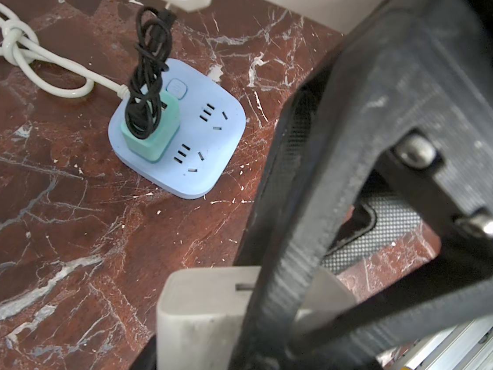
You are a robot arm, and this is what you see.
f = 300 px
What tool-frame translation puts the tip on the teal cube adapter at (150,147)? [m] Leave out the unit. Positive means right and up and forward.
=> (-0.075, +0.019, +0.128)
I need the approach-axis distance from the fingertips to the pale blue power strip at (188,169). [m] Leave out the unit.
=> 0.165
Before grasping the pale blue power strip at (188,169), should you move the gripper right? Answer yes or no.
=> no
